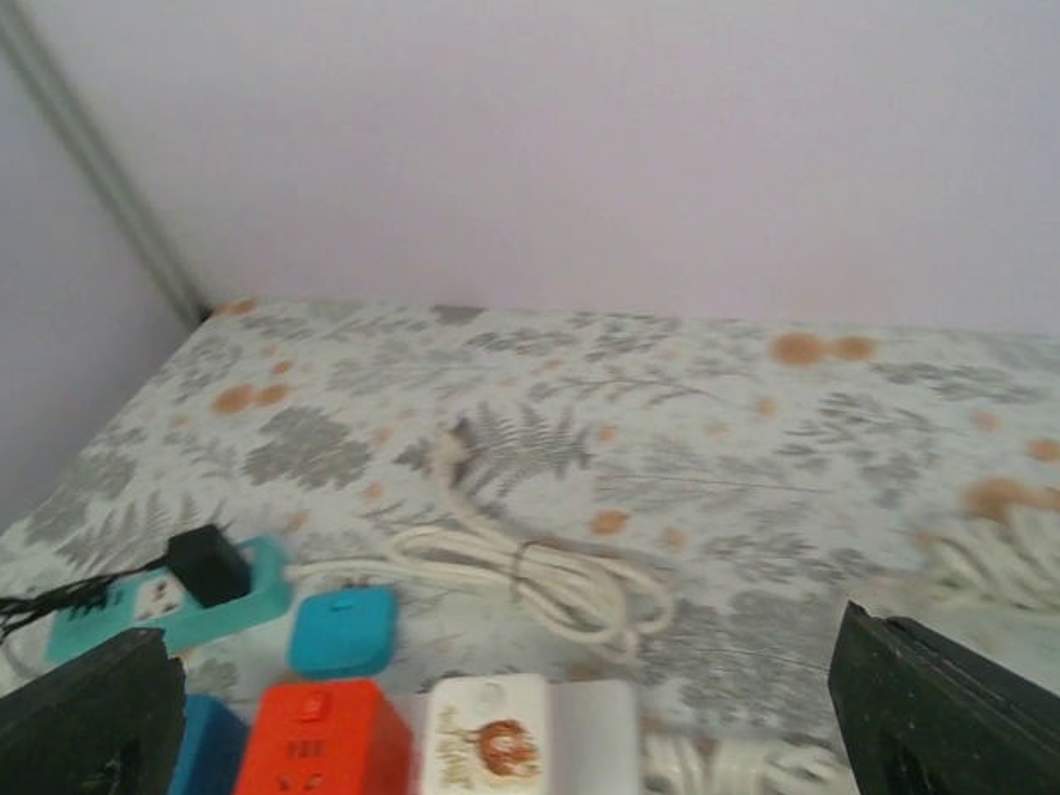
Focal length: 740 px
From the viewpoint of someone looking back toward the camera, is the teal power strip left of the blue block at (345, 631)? No.
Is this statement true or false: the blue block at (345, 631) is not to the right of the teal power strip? False.
